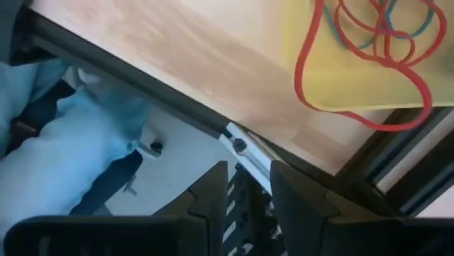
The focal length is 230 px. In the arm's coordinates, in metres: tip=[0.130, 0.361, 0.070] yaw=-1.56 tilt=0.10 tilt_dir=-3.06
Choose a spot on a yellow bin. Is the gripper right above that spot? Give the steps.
Yellow bin: at (349, 84)
Going straight down, the gripper lands at: (240, 106)
Offset right in the image ≈ 0.082 m
Offset up in the image ≈ 0.018 m
Image right, in the arm's axes = (cos(yaw), sin(yaw)) = (cos(-1.56), sin(-1.56)) = (0.011, -1.000)
Image up, in the arm's axes = (-sin(yaw), cos(yaw)) = (1.000, 0.011)
Move = offset right × image right + offset up × image up = 0.082 × (0.011, -1.000) + 0.018 × (1.000, 0.011) = (0.019, -0.082) m
Target = tip + move = (0.130, 0.361) + (0.019, -0.082) = (0.149, 0.279) m
Distance to move = √(0.019² + (-0.082)²) = 0.084 m
Lined up (within 0.02 m)? 0.084 ≥ 0.02, so no
